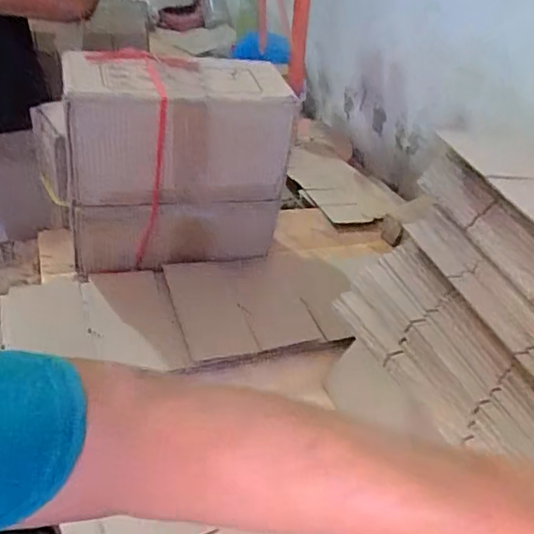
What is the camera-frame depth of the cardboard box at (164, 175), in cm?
74.6
